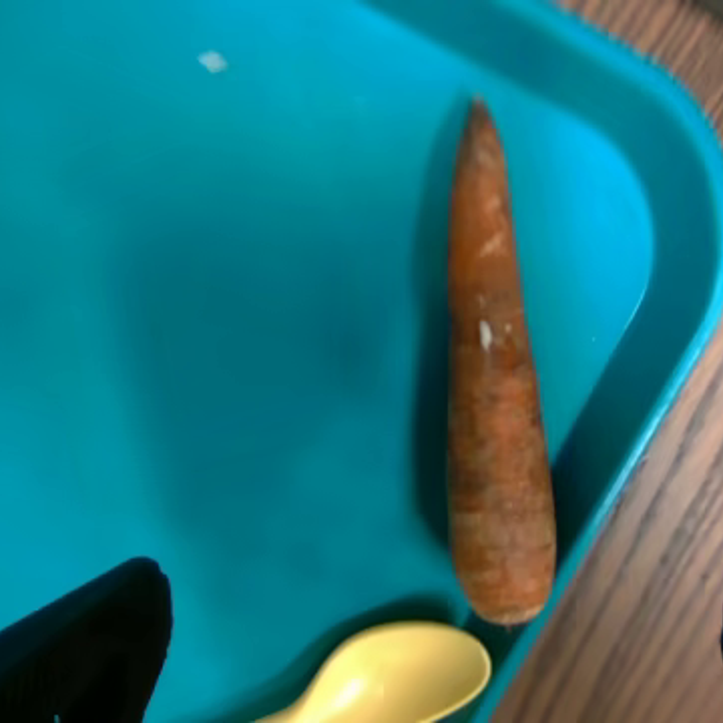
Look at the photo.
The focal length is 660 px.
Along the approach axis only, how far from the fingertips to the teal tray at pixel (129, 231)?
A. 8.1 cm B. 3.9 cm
A.
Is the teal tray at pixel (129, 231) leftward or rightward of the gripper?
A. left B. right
A.
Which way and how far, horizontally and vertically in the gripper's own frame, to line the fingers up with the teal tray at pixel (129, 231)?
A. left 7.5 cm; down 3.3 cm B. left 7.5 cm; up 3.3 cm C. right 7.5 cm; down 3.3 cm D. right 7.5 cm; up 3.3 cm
B.
